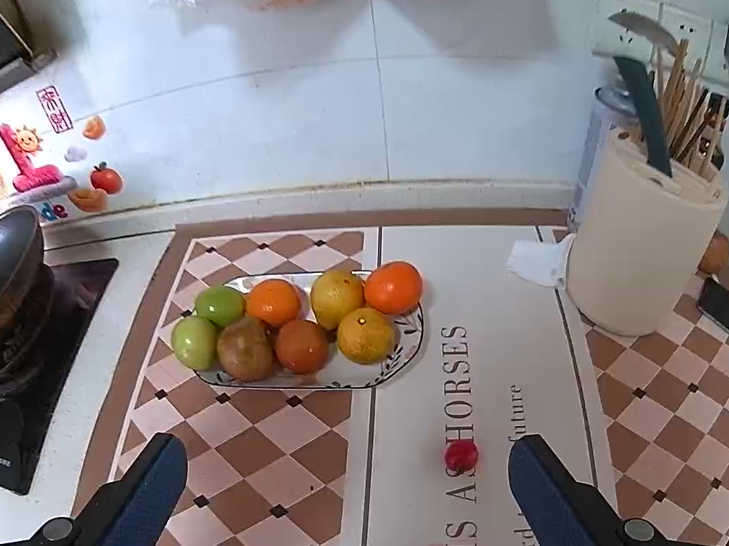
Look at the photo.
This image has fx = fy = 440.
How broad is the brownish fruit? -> I'd estimate 5.6 centimetres.
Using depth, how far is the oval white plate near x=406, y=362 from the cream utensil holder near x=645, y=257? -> I'd say 27.1 centimetres.
